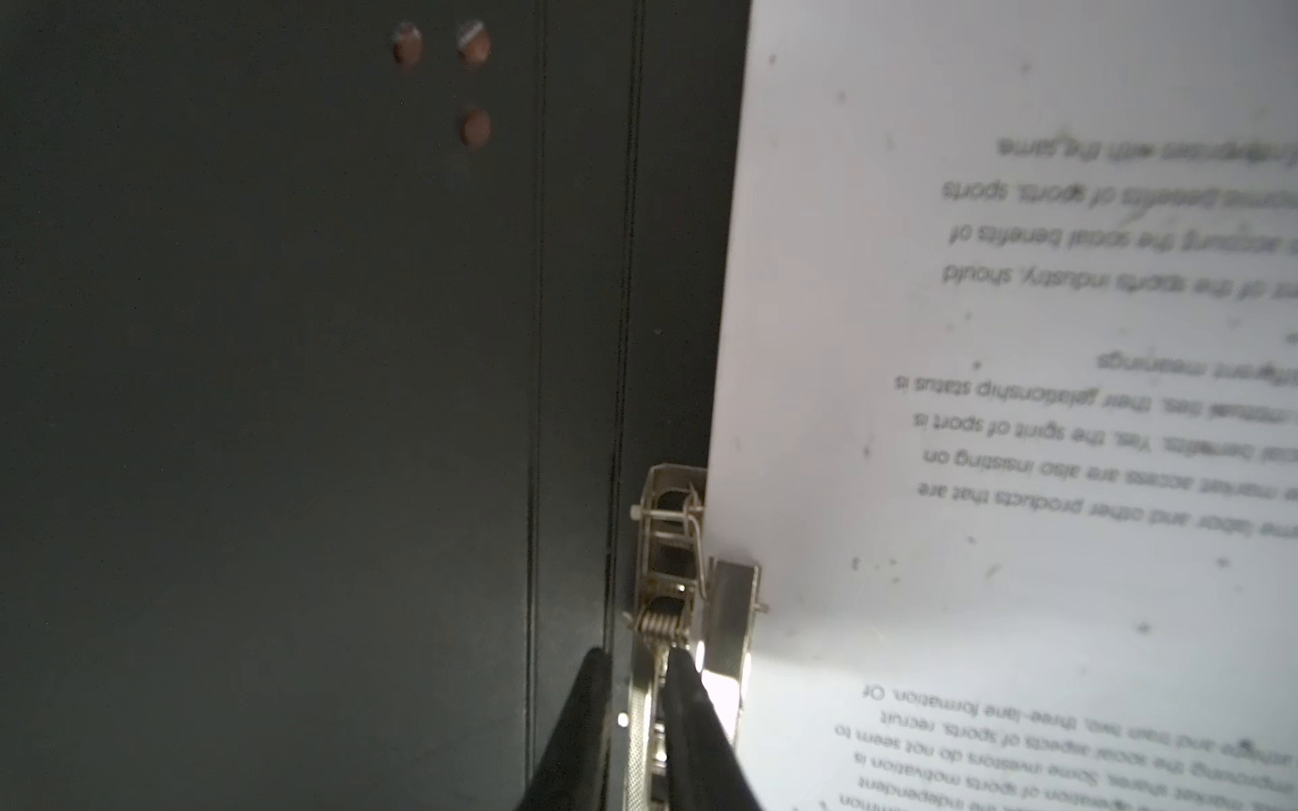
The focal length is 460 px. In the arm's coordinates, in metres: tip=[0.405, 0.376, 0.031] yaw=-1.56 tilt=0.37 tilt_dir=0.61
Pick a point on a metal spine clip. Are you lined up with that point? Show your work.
Metal spine clip: at (696, 595)
Going straight down, the gripper lands at: (636, 637)
Offset right in the image ≈ 0.013 m
Offset up in the image ≈ 0.011 m
Image right, in the arm's axes = (cos(yaw), sin(yaw)) = (cos(-1.56), sin(-1.56)) = (0.011, -1.000)
Image up, in the arm's axes = (-sin(yaw), cos(yaw)) = (1.000, 0.011)
Move = offset right × image right + offset up × image up = 0.013 × (0.011, -1.000) + 0.011 × (1.000, 0.011) = (0.011, -0.013) m
Goal = tip + move = (0.405, 0.376) + (0.011, -0.013) = (0.416, 0.363) m
Length of the move = √(0.011² + (-0.013)²) = 0.017 m
Lined up (within 0.02 m)? 0.017 < 0.02, so yes
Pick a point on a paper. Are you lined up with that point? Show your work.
Paper: at (1002, 465)
Going straight down, the gripper lands at: (636, 637)
Offset right in the image ≈ 0.069 m
Offset up in the image ≈ 0.041 m
Image right, in the arm's axes = (cos(yaw), sin(yaw)) = (cos(-1.56), sin(-1.56)) = (0.011, -1.000)
Image up, in the arm's axes = (-sin(yaw), cos(yaw)) = (1.000, 0.011)
Move = offset right × image right + offset up × image up = 0.069 × (0.011, -1.000) + 0.041 × (1.000, 0.011) = (0.042, -0.069) m
Goal = tip + move = (0.405, 0.376) + (0.042, -0.069) = (0.447, 0.307) m
Length of the move = √(0.042² + (-0.069)²) = 0.081 m
Lined up (within 0.02 m)? 0.081 ≥ 0.02, so no
